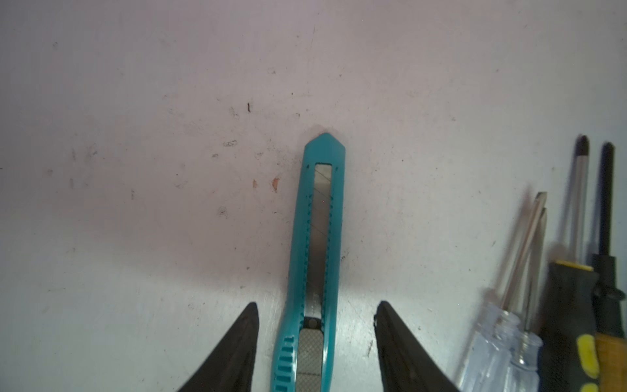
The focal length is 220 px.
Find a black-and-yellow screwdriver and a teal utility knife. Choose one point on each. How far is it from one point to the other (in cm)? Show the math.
Black-and-yellow screwdriver: at (569, 362), depth ≈ 11.9 cm
Teal utility knife: at (305, 342), depth ≈ 12.1 cm
Gap across the image ≈ 14.4 cm
Depth gap = 12.1 - 11.9 = 0.2 cm
Straight-line distance = sqrt(gap across the image^2 + depth gap^2) = sqrt(14.4^2 + 0.2^2) = 14.4 cm
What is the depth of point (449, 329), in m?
0.137
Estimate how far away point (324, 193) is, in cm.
12.7
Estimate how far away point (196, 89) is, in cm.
13.2
